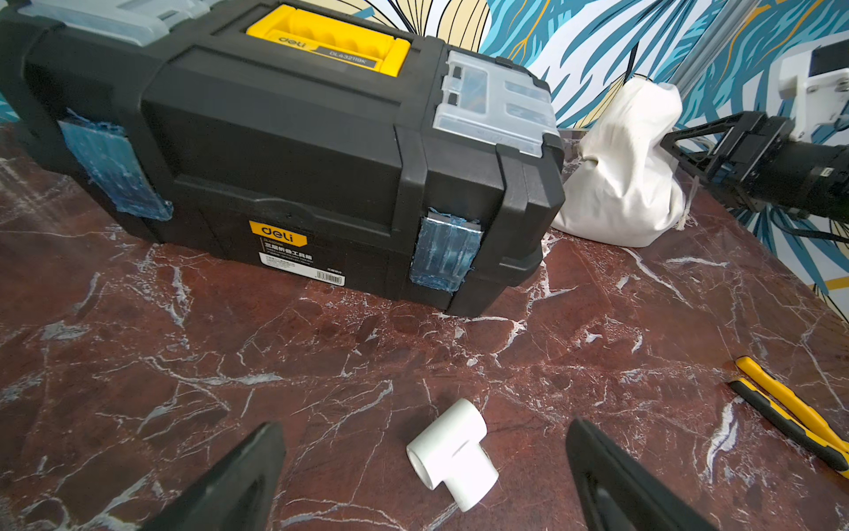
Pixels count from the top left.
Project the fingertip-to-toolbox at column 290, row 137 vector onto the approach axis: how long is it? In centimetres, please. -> ~14.3 centimetres
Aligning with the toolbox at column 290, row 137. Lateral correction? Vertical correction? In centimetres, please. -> 8.6 centimetres left, 7.0 centimetres up
